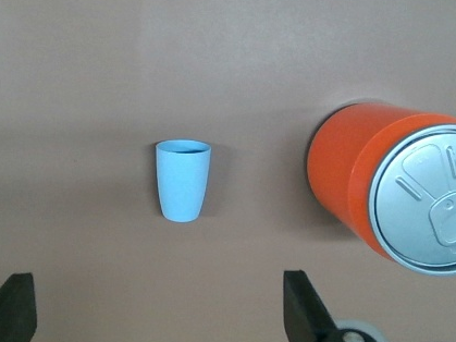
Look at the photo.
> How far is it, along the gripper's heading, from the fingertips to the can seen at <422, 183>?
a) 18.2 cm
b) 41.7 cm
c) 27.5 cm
c) 27.5 cm
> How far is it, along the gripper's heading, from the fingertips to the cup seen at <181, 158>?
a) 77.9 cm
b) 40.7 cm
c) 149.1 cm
b) 40.7 cm
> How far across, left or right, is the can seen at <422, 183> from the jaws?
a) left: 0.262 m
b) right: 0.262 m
b) right: 0.262 m
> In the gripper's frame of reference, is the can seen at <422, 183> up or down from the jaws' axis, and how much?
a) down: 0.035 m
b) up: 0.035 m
a) down: 0.035 m
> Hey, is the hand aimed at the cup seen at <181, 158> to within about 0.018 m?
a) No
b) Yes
a) No
